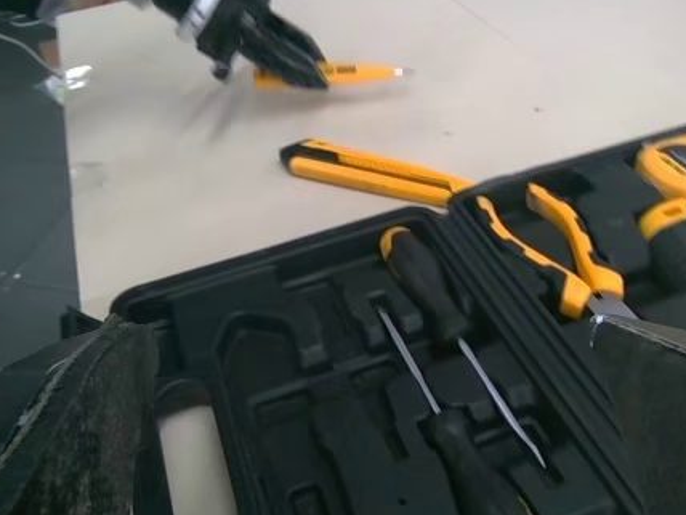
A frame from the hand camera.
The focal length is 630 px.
Input: Point 540,348 is how far from the camera, in inches? Format: JSON
Output: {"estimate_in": 11.4}
Input: Point 306,209 is how far from the camera, in inches? Format: JSON
Output: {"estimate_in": 16.4}
Input: Point 101,414 is how far from the camera, in inches? Format: JSON
Output: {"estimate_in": 3.0}
Input: Point 170,182 is how far from the camera, in inches? Format: JSON
Output: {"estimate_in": 17.8}
Input: Point 388,150 is how far from the camera, in inches? Format: JSON
Output: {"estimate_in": 18.1}
Input: Point 161,432 is how far from the camera, in inches? Format: JSON
Output: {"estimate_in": 11.6}
